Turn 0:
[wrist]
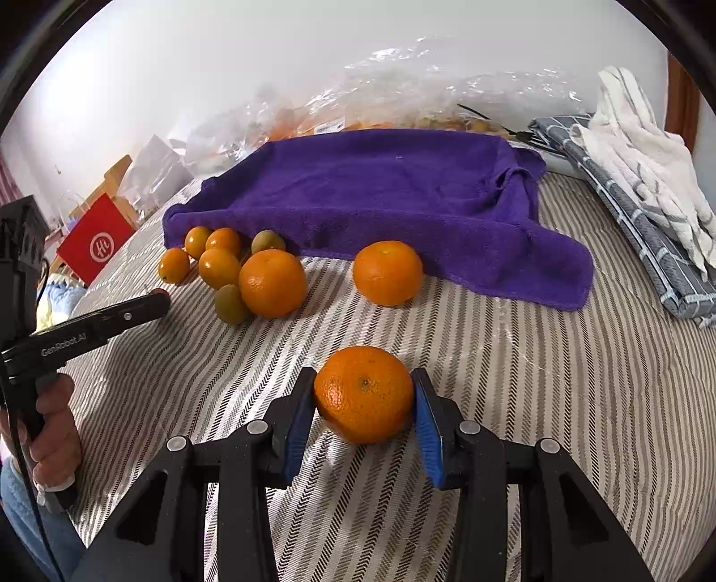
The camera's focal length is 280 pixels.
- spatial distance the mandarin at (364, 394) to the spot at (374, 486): 4.5 cm
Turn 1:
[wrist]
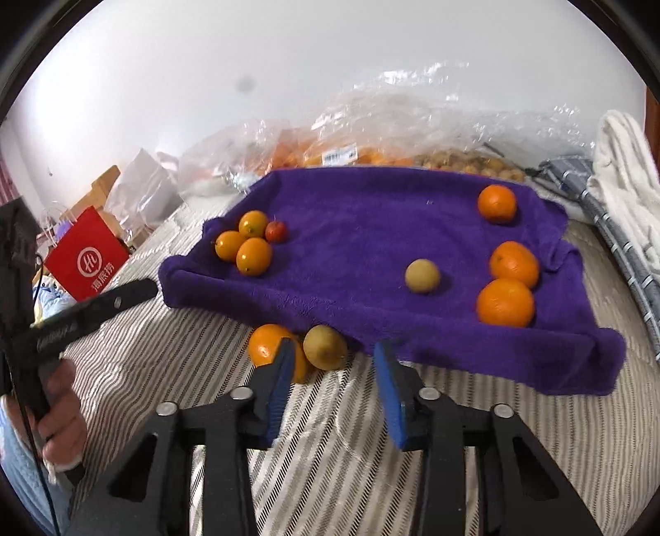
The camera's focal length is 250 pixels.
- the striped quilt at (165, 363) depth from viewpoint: 17.4 cm
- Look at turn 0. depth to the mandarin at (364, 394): 9.5 cm
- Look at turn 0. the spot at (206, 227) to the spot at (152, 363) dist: 13.3 cm
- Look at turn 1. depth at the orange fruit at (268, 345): 14.3 cm
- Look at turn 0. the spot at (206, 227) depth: 22.2 cm
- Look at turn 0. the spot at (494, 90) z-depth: 24.6 cm
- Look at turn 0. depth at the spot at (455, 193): 22.3 cm
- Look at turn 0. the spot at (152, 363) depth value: 15.8 cm
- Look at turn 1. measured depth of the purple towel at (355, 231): 24.5 cm
